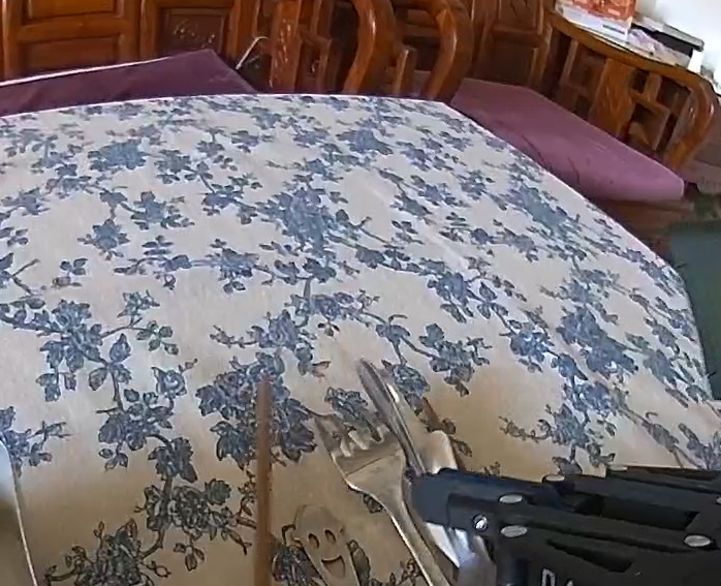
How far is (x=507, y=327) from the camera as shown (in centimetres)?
38.3

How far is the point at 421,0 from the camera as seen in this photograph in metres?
0.88

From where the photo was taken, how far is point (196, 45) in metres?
1.21

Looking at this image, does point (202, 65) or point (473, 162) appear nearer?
point (473, 162)

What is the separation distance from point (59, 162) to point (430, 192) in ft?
0.99

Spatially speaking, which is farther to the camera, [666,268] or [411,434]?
[666,268]

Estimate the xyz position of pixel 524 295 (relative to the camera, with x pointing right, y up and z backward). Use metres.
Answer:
(0.110, 0.002, -0.423)

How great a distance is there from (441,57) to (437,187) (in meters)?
0.42

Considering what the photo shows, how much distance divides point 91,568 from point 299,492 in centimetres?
8.9

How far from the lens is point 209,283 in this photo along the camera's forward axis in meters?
0.35

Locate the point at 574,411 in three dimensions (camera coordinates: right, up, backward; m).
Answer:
(0.118, -0.060, -0.330)

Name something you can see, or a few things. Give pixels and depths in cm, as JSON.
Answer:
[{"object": "blue-flowered tablecloth", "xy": [118, 250], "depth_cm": 37.1}, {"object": "brown chopstick", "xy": [261, 499], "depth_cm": 23.9}]

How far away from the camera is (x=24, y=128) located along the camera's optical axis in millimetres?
526

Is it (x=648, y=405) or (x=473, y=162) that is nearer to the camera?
(x=648, y=405)

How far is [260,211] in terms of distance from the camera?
0.44m

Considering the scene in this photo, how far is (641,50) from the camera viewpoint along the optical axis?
4.893 ft

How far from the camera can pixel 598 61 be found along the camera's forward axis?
1.43 metres

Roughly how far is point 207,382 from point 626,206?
1031mm
